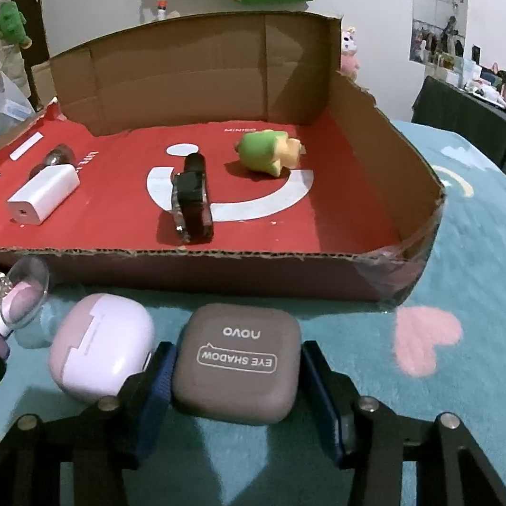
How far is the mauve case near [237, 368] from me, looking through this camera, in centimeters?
10.4
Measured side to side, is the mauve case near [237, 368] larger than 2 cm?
yes
